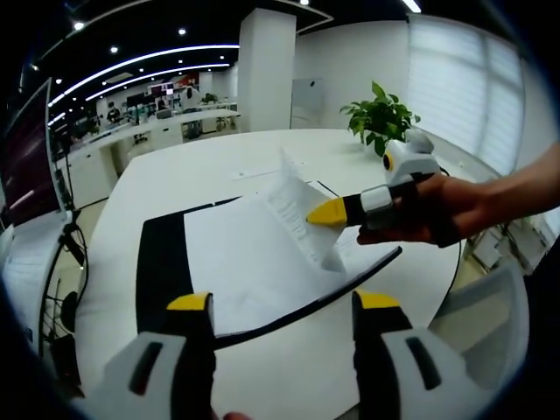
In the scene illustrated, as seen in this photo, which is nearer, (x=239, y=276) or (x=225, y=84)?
(x=239, y=276)

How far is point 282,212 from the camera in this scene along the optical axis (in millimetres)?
397

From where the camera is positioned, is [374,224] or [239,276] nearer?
[374,224]

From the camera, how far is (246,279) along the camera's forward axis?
26.0 centimetres

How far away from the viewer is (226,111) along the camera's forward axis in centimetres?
245.8

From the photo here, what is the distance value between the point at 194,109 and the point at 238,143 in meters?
3.883

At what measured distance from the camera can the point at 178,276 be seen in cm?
25.4

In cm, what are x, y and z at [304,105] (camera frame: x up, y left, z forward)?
(201.8, -42.4, 313.2)

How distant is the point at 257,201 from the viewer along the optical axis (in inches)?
16.74

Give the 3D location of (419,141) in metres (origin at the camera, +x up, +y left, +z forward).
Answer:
(0.087, -0.173, 0.173)

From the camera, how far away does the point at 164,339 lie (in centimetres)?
4.6

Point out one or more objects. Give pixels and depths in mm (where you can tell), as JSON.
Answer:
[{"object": "folder", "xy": [162, 262], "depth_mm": 270}, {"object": "sheet", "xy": [297, 205]}]

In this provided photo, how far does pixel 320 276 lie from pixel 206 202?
319 mm

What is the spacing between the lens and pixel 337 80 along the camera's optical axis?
2404 millimetres

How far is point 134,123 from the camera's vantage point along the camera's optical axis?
3.486 m

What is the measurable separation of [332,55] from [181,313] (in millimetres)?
3600

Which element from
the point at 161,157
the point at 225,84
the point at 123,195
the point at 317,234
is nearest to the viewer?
the point at 317,234

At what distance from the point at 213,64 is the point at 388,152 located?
7.816 m
